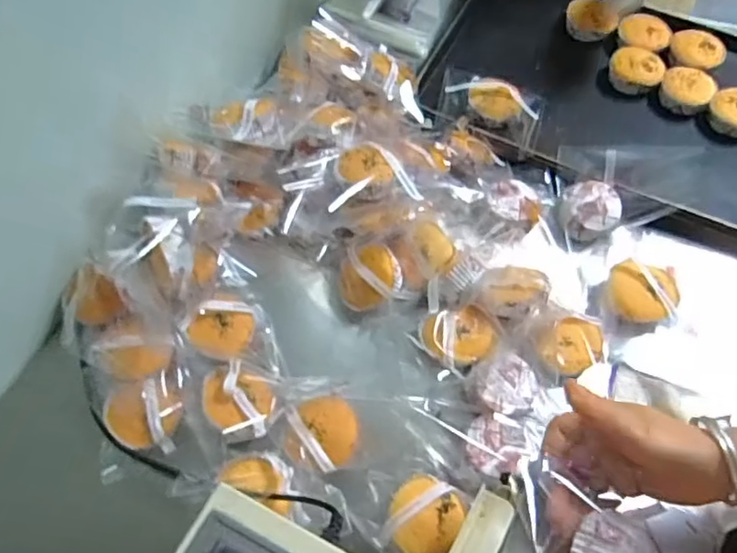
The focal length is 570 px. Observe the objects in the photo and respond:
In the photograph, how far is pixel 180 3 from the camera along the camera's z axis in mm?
1098

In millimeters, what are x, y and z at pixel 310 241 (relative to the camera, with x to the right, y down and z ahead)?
(-74, -45, 726)

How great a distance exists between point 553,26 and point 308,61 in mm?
446

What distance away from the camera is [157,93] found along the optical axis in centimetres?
119.4

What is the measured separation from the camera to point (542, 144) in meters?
0.867

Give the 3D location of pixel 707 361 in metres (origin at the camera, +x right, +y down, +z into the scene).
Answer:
(0.930, 0.233, 1.562)

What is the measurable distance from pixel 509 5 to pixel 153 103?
29.02 inches

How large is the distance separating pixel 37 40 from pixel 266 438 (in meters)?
0.929

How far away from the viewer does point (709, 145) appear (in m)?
0.832

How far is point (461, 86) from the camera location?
844 millimetres

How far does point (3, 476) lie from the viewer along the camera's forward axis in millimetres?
640

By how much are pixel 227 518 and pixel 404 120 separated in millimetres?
576

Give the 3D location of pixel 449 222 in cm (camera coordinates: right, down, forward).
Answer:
(11.0, -7.4, 77.6)

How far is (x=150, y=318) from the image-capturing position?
64.3 cm

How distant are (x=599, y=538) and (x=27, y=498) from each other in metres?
0.603

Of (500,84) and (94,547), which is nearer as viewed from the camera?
(94,547)

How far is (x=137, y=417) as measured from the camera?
0.604 metres

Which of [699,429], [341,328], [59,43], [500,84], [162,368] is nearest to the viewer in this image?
[699,429]

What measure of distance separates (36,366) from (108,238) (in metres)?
0.179

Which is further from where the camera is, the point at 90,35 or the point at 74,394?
the point at 90,35

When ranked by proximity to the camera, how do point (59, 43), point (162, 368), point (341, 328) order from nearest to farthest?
point (162, 368) < point (341, 328) < point (59, 43)

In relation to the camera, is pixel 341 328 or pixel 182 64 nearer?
pixel 341 328

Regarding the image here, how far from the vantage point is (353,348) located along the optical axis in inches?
27.92
